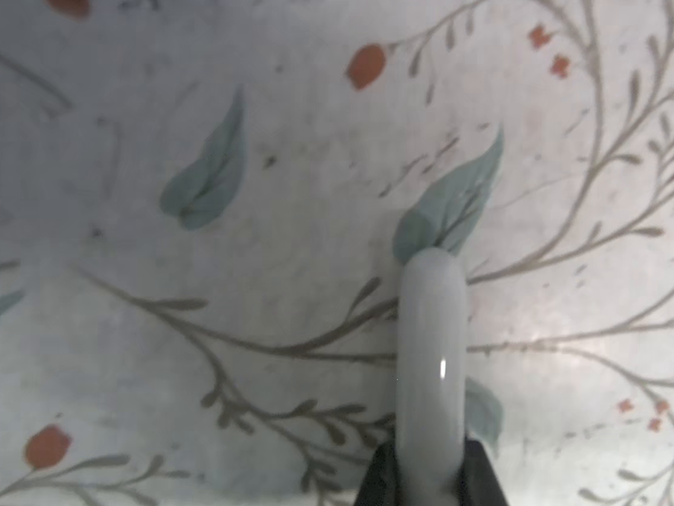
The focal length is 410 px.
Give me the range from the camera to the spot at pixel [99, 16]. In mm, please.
About 77 millimeters.

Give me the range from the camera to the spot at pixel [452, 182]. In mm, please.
About 78 millimeters.

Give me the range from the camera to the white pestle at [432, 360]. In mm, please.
About 79 millimeters.

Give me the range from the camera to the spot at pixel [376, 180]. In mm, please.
About 79 millimeters.

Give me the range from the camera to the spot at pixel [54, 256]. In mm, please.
About 91 millimeters.

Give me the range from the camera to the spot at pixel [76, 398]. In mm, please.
About 100 millimeters.

